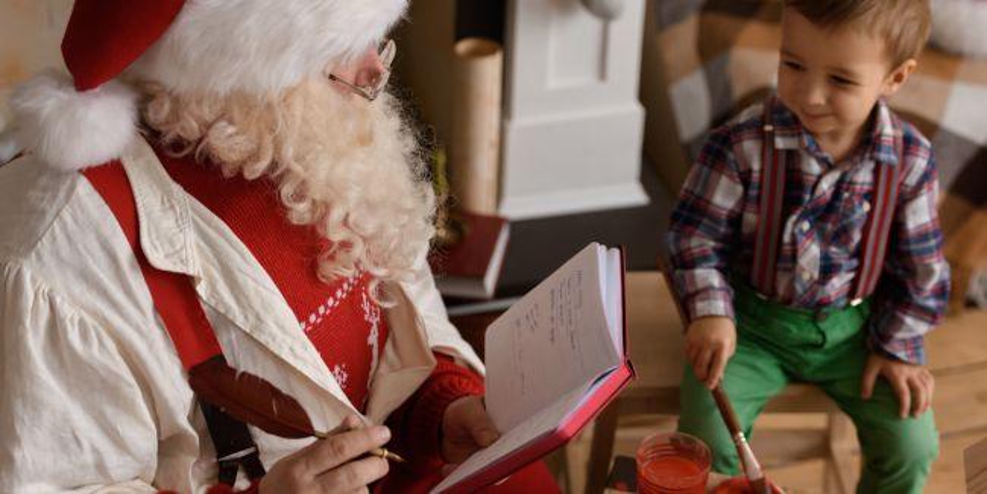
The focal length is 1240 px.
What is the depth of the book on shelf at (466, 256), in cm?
241.6
